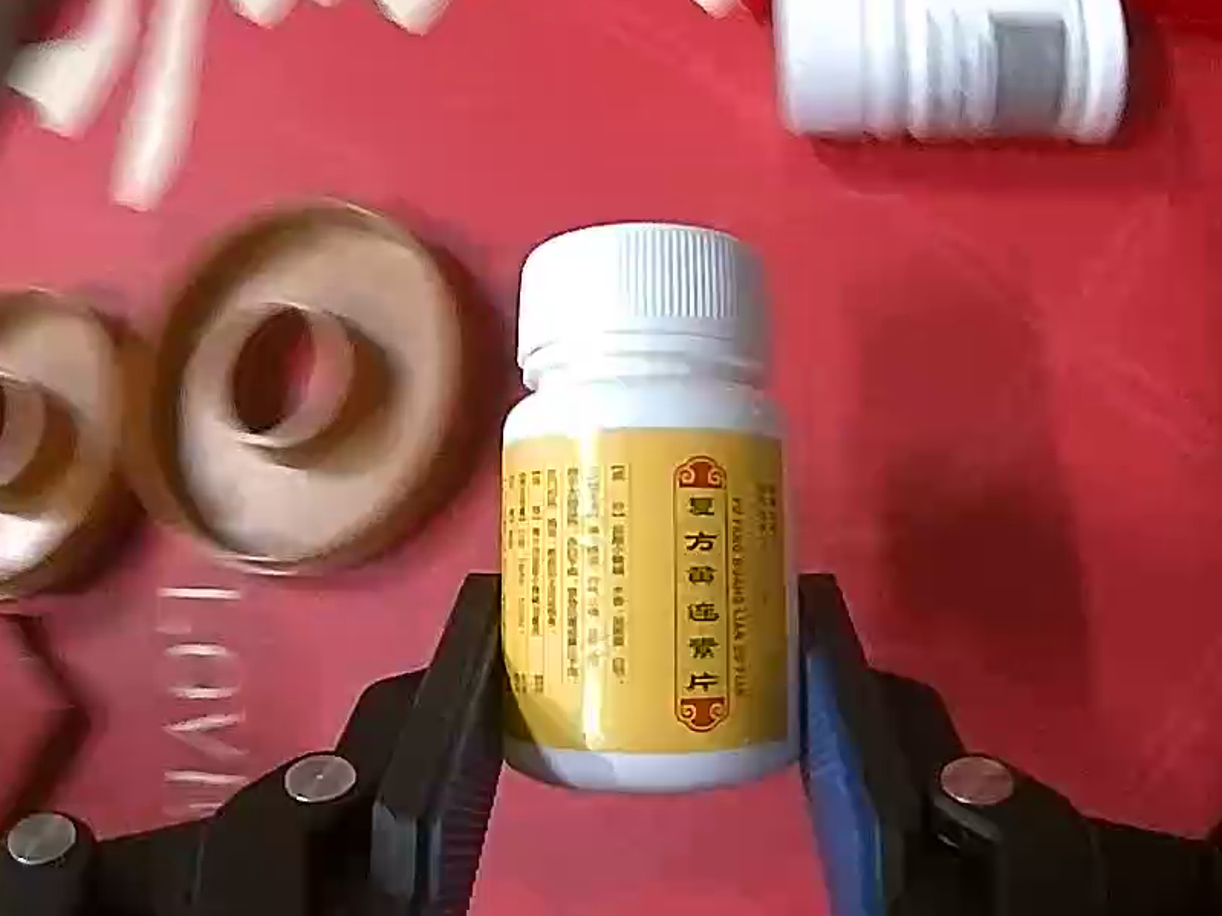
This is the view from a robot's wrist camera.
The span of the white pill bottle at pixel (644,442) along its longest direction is 6cm.
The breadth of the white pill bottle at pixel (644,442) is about 3cm.
